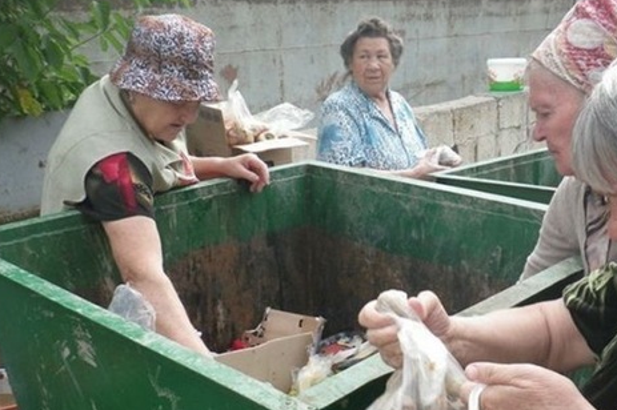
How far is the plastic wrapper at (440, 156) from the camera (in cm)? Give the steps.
Edge pixels: (418, 161), (462, 159)
Real size ≈ 21.4 cm
Apparent size = √((462 - 418)² + (161 - 159)²) = 44 px
Focal length ≈ 680 px
Depth = focal length · real size / apparent size = 680 · 21.4 / 44 = 330.7 cm
